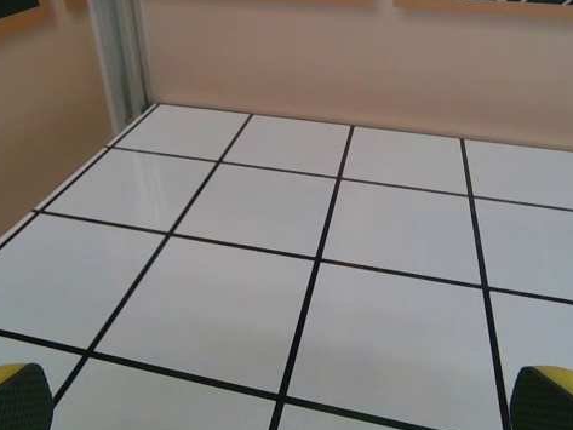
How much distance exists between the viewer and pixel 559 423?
81mm

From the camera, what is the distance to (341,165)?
1.308 feet

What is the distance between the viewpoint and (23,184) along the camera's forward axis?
0.37 meters

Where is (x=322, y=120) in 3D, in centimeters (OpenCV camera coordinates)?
(3.7, -9.8, 49.7)

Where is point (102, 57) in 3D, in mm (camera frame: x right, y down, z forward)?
(-178, -152, 455)

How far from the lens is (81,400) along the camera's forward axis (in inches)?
8.54

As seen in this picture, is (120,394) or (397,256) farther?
(397,256)

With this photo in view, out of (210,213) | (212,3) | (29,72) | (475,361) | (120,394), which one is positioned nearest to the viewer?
(120,394)

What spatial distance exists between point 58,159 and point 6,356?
220 millimetres

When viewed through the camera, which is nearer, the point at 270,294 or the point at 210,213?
the point at 270,294

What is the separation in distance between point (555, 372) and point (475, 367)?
16.7 cm

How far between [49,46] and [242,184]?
0.660 feet

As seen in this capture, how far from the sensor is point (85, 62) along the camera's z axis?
436 mm

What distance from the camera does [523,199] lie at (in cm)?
36.3

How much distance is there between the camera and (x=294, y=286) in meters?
0.28

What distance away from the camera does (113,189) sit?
0.36 meters

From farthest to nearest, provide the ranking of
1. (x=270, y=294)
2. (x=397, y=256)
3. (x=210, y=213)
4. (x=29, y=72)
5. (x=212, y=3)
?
(x=212, y=3) → (x=29, y=72) → (x=210, y=213) → (x=397, y=256) → (x=270, y=294)

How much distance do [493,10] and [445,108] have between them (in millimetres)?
93

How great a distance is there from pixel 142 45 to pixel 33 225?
0.809 ft

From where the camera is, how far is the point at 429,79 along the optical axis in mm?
454

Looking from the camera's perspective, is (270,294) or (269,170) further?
(269,170)

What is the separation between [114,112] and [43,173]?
11.8 cm

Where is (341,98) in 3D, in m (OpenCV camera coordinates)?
(0.054, -0.117, 0.481)
